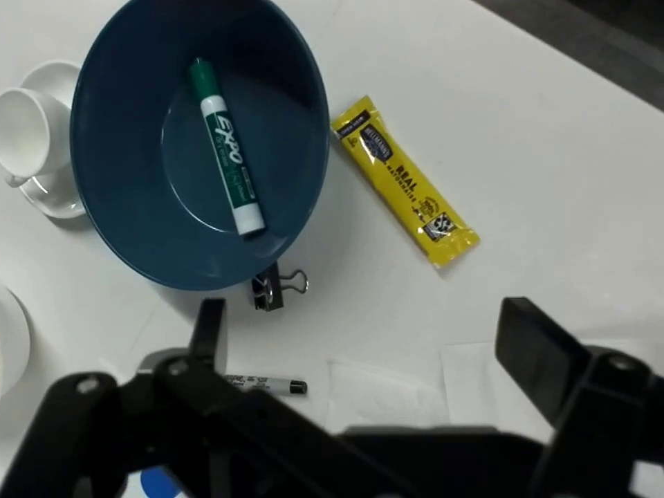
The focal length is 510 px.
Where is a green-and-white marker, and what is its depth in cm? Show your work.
Pixel: (218, 120)
Endpoints: (198, 58), (252, 231)
Size in pixels = √((252 - 198)² + (231 - 58)²) = 181 px
Physical size ≈ 12.2 cm
Distance from the camera = focal length · physical size / size in pixels = 510 · 12.2 / 181 = 34.4 cm
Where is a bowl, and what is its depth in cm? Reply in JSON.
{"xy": [144, 164], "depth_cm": 35.8}
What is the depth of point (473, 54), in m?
0.28
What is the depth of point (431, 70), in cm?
28.9
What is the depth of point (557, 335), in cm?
13.0
